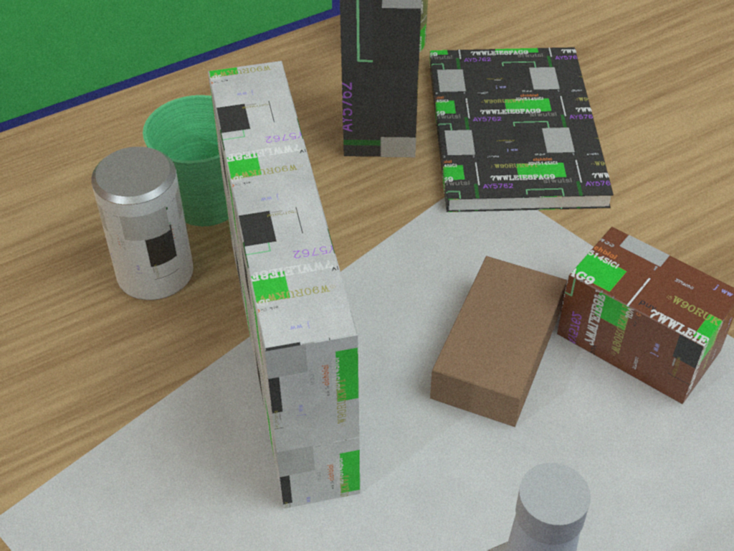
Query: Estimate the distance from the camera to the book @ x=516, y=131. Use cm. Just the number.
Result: 104.7
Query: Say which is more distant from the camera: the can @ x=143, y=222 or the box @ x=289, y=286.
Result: can
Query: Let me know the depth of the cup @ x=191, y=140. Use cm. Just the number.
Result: 99.6
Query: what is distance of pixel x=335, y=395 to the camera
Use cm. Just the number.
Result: 70.6
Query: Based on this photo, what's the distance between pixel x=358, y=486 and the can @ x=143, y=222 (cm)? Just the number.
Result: 26.5
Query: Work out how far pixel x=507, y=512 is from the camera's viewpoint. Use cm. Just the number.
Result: 79.3
